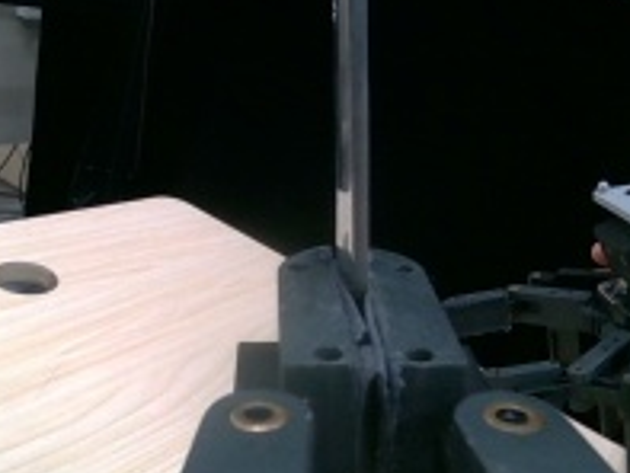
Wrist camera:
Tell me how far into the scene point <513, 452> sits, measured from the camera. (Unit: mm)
Approximately 66 millimetres
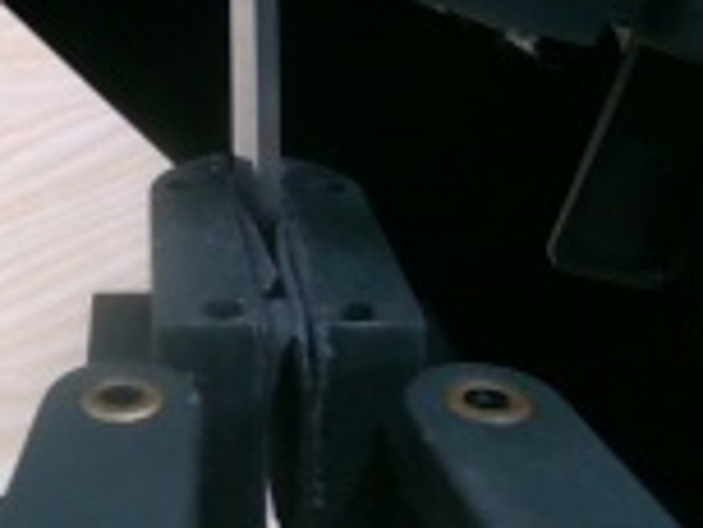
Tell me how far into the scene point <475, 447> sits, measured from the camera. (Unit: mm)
Approximately 70 millimetres
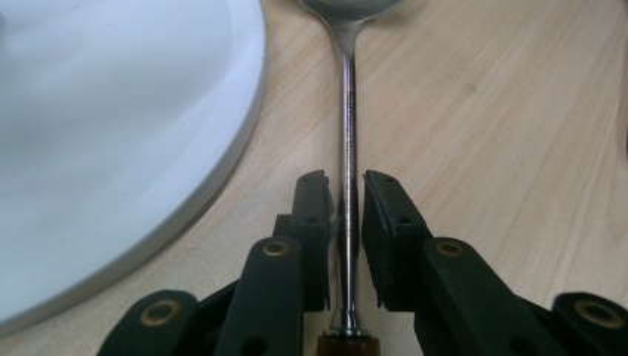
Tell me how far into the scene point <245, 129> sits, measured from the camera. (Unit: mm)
Approximately 112 millimetres
